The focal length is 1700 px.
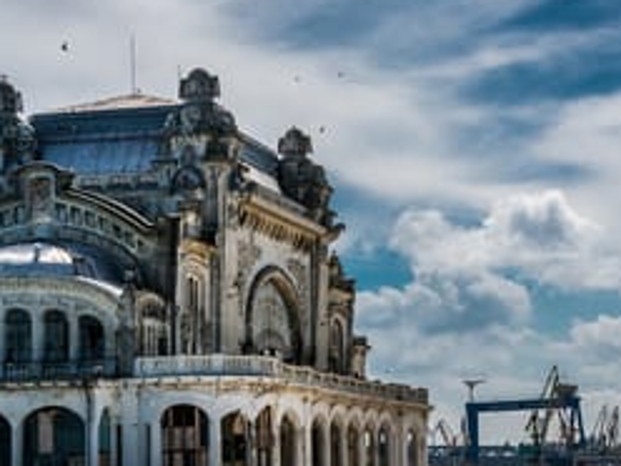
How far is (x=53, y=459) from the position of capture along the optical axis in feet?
237

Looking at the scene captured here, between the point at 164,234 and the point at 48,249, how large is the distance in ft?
16.7

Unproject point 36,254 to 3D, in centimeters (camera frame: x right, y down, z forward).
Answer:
(-1166, 91, 7258)

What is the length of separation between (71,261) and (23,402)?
6.51 meters

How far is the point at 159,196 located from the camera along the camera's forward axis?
78295 millimetres

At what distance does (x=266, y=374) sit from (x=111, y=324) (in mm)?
6961

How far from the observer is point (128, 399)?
68.6 meters

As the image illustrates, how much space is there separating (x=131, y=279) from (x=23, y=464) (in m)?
8.98

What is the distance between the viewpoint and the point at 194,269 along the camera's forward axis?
7552 centimetres

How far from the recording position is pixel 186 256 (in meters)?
74.9

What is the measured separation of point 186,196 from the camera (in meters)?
76.7

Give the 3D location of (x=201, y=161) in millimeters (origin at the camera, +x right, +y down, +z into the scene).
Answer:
(-4964, -3250, 77727)

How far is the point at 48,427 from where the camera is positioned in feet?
242

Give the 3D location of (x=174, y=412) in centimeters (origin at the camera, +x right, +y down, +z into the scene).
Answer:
(-573, 752, 7149)

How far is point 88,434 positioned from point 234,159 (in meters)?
16.4

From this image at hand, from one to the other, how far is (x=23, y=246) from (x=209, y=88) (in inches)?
465

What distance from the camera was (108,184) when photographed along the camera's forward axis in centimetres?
7985

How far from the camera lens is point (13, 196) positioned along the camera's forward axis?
77216 mm
